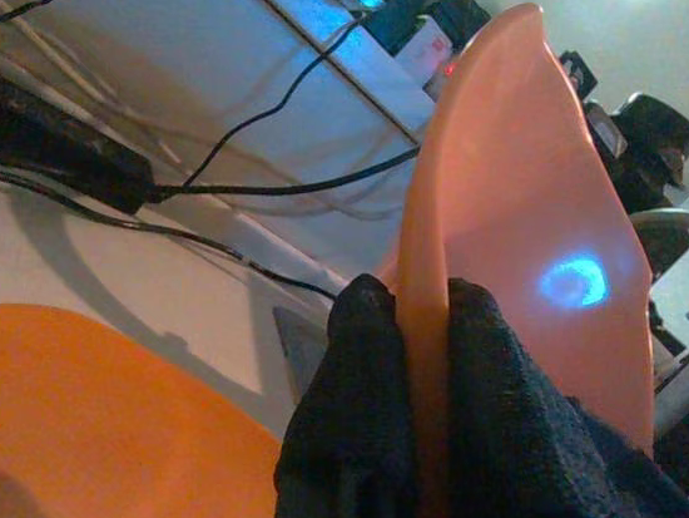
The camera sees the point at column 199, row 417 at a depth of 0.26 metres.
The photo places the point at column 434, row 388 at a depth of 0.07 metres.
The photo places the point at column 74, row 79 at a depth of 0.40 metres.
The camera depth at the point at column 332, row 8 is 0.42 metres.
